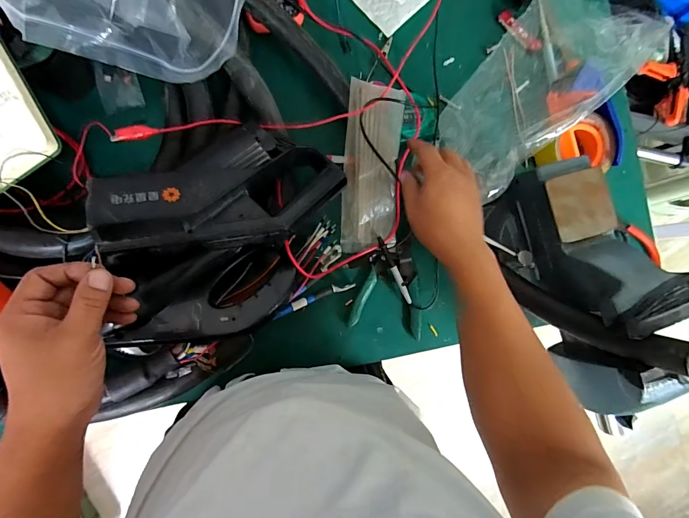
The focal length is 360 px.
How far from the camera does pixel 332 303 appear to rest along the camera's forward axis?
0.503m

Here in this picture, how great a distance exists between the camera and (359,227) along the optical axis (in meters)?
0.499

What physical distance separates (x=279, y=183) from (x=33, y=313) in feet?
0.904

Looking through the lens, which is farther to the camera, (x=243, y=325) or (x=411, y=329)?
(x=411, y=329)

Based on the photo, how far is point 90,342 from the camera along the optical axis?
0.274 metres

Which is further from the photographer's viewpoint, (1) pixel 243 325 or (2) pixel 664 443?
(2) pixel 664 443

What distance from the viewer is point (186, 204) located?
35.8 centimetres

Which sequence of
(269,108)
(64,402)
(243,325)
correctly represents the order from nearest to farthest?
(64,402) < (243,325) < (269,108)

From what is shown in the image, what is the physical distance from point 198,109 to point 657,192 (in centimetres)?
171.0

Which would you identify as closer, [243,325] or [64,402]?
[64,402]

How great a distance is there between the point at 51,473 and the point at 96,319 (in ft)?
0.351

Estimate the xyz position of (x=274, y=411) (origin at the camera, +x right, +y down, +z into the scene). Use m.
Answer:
(-0.060, 0.131, 0.313)

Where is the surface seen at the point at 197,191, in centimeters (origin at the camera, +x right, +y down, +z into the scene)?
(-14.5, -6.7, 36.1)

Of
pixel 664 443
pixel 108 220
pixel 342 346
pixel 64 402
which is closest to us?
pixel 64 402

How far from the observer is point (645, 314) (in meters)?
0.343

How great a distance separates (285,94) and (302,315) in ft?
1.082

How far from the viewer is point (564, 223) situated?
0.410 metres

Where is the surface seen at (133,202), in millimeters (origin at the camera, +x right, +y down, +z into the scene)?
(-199, -54, 344)

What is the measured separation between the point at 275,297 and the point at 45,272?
20.8cm

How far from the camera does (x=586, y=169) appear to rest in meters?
0.419

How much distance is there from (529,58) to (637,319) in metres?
0.413

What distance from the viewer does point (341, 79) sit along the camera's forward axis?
1.557 ft

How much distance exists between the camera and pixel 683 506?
1.453 m
